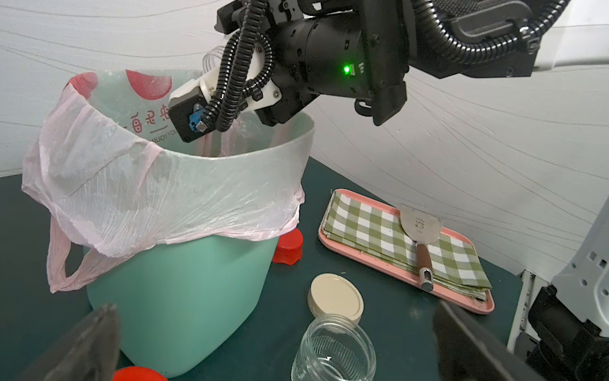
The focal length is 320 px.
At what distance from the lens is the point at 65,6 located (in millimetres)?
459

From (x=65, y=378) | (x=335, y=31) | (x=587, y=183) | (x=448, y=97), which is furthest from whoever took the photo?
(x=448, y=97)

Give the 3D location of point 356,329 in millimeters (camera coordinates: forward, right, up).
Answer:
(396, 57, -145)

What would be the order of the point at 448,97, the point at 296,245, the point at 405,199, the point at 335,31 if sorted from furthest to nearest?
the point at 405,199 → the point at 448,97 → the point at 296,245 → the point at 335,31

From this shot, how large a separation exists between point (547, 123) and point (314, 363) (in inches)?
23.48

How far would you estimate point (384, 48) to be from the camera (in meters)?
0.187

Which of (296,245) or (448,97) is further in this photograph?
(448,97)

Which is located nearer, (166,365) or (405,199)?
(166,365)

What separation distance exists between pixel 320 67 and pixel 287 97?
1.92 inches

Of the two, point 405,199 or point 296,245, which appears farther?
point 405,199

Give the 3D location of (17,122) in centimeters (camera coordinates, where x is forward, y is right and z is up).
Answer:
(49.7, -49.4, 10.7)

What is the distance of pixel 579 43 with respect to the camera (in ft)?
0.644

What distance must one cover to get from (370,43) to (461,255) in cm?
60.0

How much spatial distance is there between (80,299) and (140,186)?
0.860 ft

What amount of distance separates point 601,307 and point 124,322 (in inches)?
19.62

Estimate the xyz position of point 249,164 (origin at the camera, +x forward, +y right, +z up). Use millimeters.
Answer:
(244, -44, 20)

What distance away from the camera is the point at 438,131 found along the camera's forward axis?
755 millimetres

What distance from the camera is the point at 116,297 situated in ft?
1.016

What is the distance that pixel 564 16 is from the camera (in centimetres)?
18.4

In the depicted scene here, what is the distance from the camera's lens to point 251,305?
0.417m

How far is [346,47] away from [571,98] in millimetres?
604

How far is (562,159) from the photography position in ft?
2.094

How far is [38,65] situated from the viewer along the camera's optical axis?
47.6 centimetres
